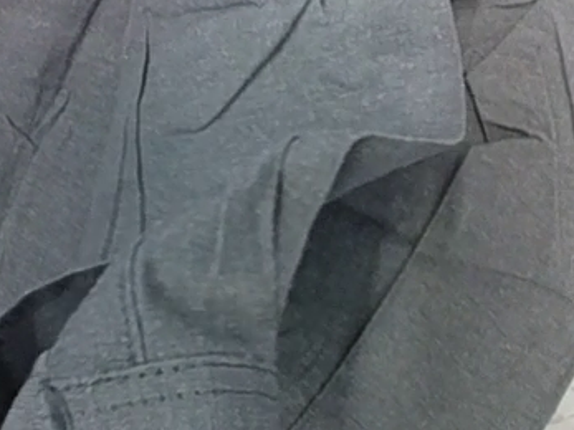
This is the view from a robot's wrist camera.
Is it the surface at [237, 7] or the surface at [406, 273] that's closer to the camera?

The surface at [406, 273].

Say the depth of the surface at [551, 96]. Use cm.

Around 21.0 cm.

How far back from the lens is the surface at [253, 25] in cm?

Around 23.7 cm.

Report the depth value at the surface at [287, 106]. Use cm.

Around 21.8 cm.

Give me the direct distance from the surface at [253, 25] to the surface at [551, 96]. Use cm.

Around 12.7 cm.

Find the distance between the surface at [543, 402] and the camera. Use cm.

Around 18.8 cm.

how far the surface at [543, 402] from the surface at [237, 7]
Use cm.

Around 20.8 cm.

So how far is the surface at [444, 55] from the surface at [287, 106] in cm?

Around 6.3 cm.

